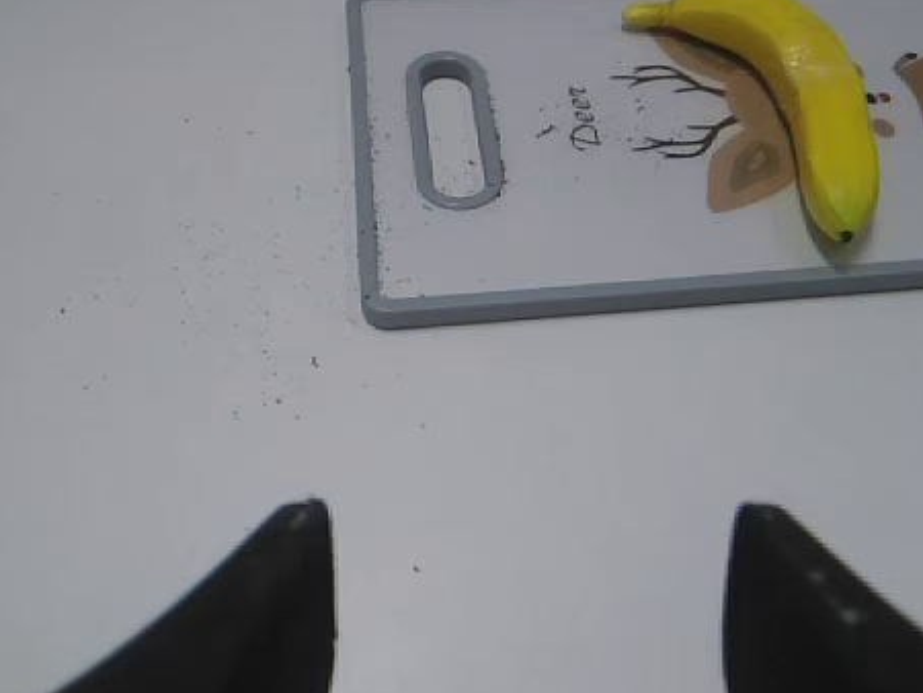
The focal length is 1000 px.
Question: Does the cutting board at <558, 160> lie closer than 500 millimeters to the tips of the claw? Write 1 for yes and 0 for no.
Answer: 1

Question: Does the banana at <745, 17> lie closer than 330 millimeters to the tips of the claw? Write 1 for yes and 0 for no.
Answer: 0

